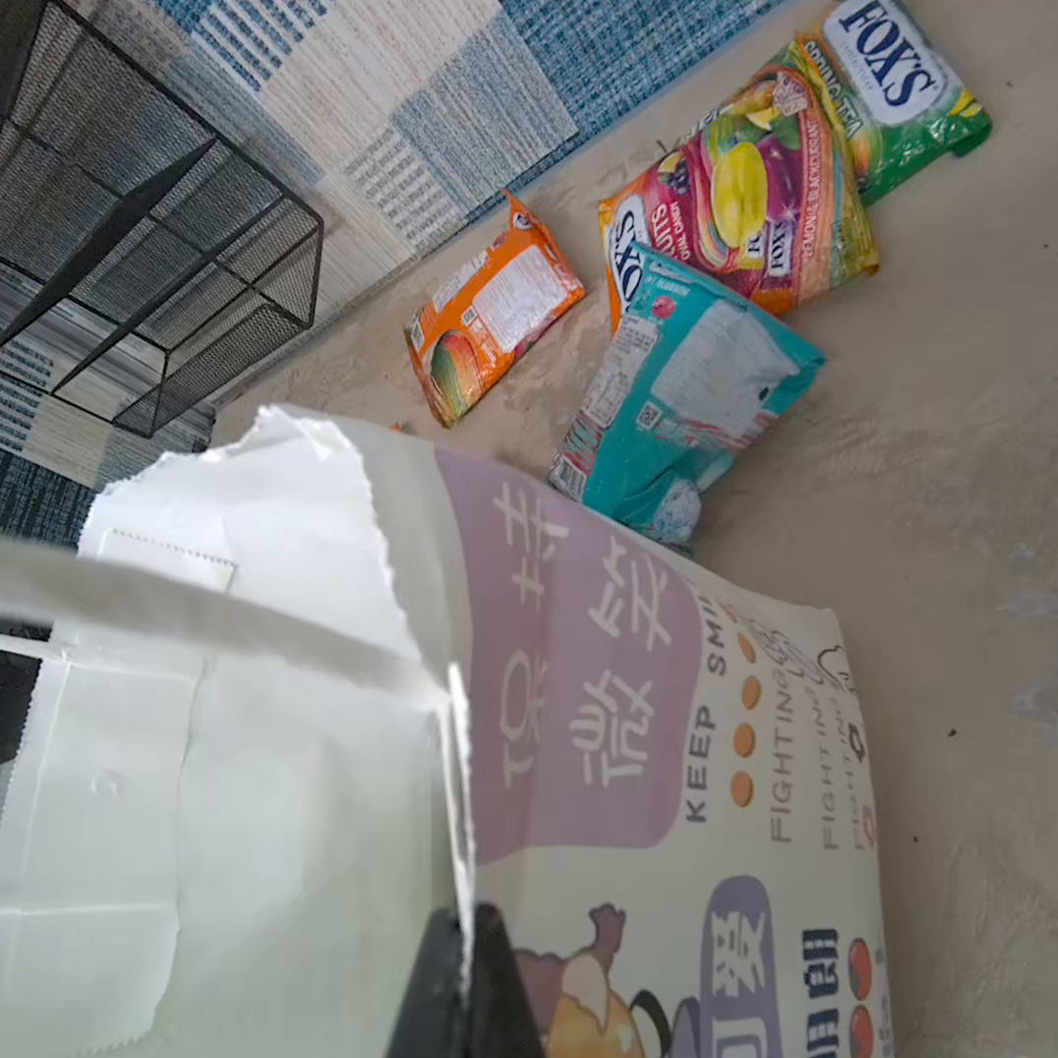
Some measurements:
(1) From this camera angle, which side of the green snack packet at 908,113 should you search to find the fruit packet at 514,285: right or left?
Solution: Left
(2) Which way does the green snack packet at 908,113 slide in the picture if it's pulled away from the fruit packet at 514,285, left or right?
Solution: Right
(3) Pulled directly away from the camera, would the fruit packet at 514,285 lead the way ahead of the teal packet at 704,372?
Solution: Yes
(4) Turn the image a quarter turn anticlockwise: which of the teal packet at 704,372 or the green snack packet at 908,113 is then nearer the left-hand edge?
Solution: The green snack packet
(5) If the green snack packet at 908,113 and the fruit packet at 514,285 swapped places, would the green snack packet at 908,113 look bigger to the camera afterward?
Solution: No
